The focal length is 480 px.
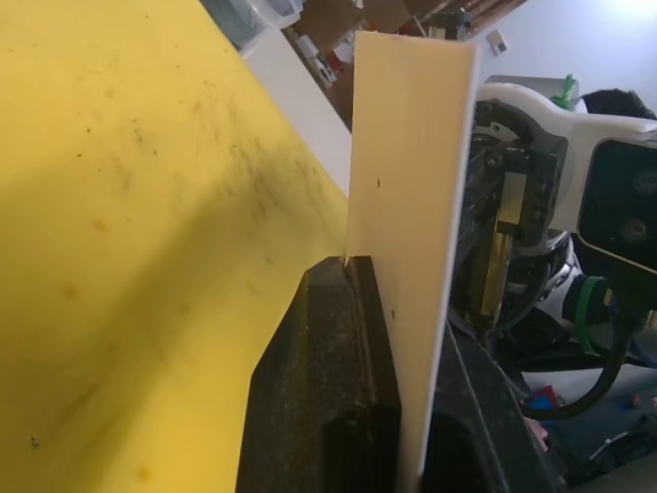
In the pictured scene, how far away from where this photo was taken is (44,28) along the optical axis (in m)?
0.206

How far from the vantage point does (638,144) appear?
6.26 inches

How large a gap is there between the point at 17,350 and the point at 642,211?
0.643 ft

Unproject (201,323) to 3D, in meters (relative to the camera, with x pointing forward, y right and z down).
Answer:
(0.204, -0.054, 0.032)

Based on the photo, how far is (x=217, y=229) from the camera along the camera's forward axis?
0.809 ft

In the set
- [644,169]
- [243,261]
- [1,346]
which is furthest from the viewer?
[243,261]

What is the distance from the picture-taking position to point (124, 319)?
16.9 cm

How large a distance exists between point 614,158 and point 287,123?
0.292 meters

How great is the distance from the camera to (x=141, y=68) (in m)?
0.257

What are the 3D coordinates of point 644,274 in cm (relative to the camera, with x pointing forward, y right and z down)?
(16.8, 11.0, 1.0)

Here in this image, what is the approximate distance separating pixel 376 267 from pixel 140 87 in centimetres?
21.7

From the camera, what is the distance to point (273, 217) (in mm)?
307

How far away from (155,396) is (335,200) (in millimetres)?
278

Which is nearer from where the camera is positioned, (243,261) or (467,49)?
(467,49)

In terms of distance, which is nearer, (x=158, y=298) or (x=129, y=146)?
(x=158, y=298)

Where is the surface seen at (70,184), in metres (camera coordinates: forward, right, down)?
(0.178, -0.097, -0.023)

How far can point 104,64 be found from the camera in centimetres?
23.1

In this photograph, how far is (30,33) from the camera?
0.197 metres

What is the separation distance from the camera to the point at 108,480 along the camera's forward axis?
0.138m

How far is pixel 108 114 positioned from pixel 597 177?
20.3 cm

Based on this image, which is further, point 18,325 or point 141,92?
point 141,92

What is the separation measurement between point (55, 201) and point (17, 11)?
0.094 m

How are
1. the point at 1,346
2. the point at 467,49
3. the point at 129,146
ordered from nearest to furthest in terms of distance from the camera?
the point at 467,49
the point at 1,346
the point at 129,146
